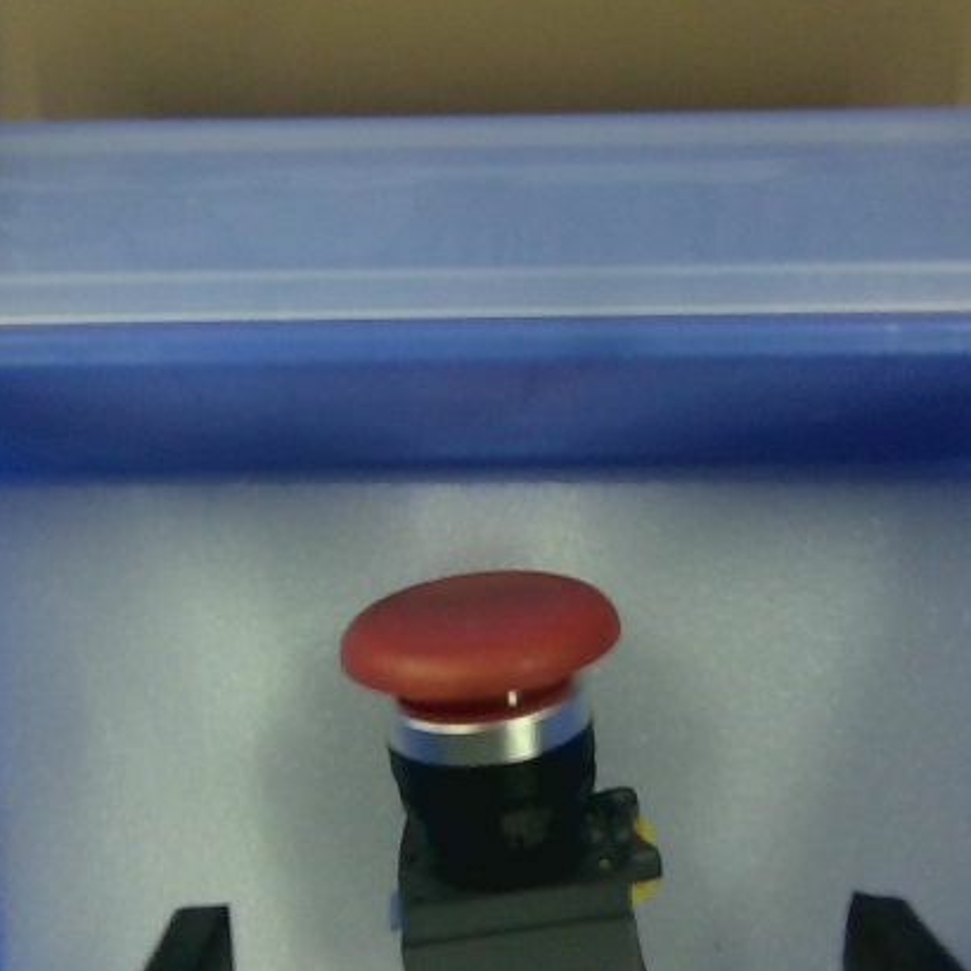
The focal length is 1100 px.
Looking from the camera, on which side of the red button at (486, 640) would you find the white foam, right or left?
right
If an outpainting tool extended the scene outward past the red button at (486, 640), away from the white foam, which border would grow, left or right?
left
